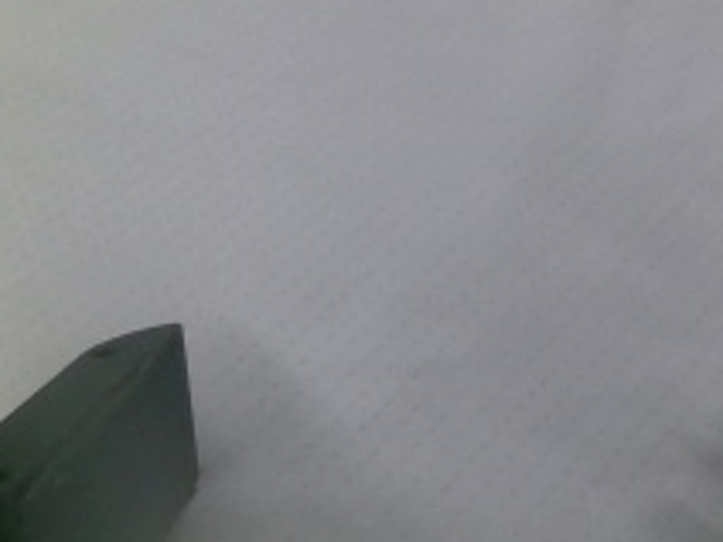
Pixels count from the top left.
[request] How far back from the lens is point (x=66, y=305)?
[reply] Around 13.1 cm.
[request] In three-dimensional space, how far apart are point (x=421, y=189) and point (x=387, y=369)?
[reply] Around 3.8 cm.
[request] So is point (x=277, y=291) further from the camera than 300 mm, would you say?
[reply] No.
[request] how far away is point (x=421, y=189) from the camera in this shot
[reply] Around 14.1 cm.
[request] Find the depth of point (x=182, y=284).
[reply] Around 13.2 cm.
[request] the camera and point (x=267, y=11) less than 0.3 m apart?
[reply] Yes.
